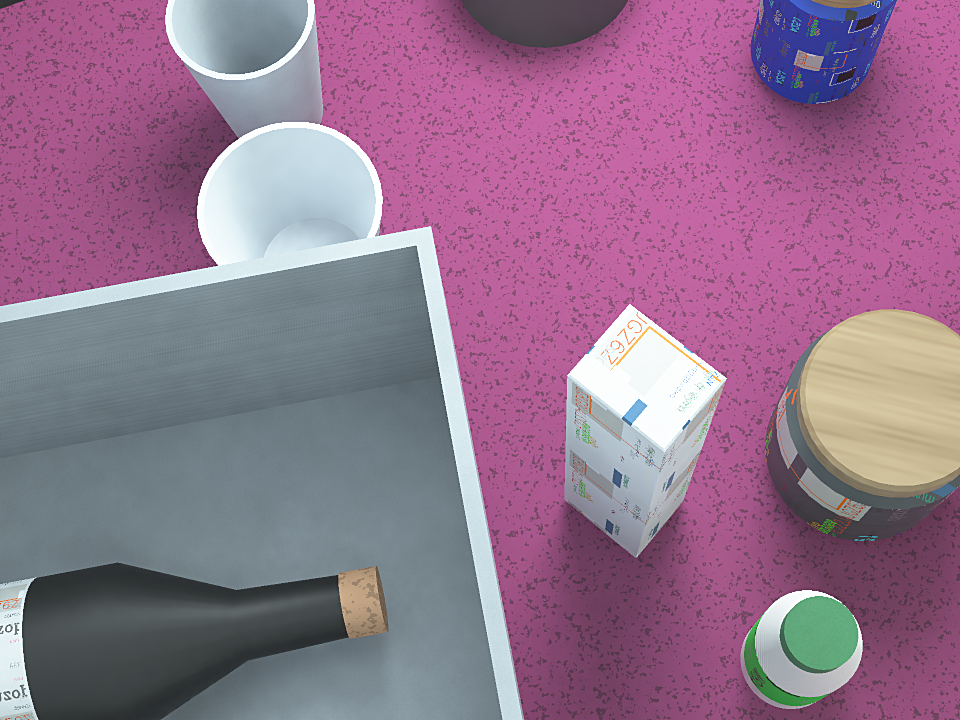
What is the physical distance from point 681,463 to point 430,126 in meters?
0.276

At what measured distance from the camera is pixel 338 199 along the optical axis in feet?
2.477

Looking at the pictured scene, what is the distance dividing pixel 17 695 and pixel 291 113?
30.7 centimetres

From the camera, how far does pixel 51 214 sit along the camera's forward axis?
0.789 meters

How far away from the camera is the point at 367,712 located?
2.287 ft

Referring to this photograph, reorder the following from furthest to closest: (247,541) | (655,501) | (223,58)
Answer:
(223,58) > (247,541) > (655,501)

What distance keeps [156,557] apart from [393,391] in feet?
0.460

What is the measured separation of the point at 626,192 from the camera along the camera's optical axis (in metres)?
0.777

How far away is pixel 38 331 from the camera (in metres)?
0.602

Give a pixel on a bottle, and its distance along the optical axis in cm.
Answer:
[801, 650], 60.9 cm

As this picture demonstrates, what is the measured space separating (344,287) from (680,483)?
0.556 ft

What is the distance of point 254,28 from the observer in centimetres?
76.9

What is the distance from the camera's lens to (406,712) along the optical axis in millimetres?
696

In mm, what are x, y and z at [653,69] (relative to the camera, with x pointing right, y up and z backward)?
(92, 155, -799)

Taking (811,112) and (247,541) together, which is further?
(811,112)

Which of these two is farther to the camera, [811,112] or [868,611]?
[811,112]

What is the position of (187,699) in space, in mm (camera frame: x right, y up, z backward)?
(-130, -151, -665)

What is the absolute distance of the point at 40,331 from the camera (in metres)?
0.602
